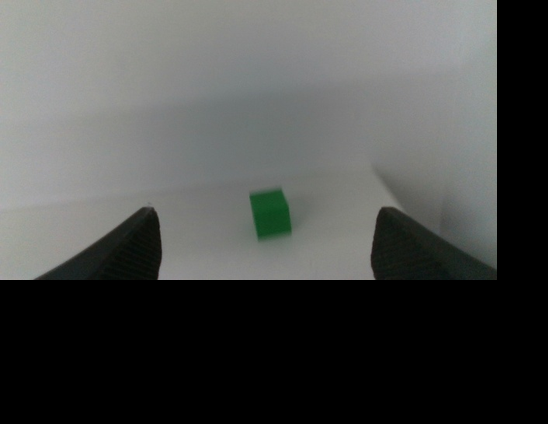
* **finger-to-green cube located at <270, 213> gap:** 36.4cm
